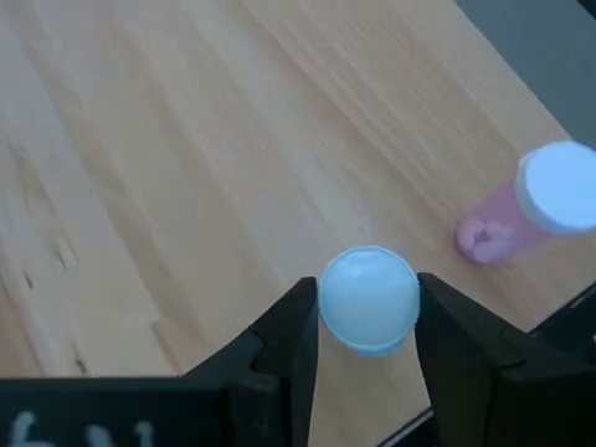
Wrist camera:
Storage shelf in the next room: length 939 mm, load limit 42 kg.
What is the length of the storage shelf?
939 mm

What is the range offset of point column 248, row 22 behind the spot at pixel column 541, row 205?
3.7in.

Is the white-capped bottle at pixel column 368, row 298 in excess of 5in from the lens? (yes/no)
No.

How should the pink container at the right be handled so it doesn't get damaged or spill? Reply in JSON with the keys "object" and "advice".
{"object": "pink container with a white lid", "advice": "Grip it gently around the body, keep it upright, and avoid twisting or pulling on the lid."}

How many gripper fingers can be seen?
Two

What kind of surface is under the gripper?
A light wooden surface

